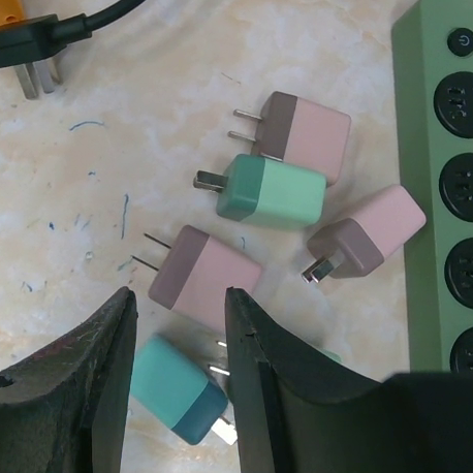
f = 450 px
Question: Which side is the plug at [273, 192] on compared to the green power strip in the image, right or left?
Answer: Left.

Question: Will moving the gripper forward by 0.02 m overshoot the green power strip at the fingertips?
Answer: No.

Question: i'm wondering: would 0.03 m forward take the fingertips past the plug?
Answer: No.

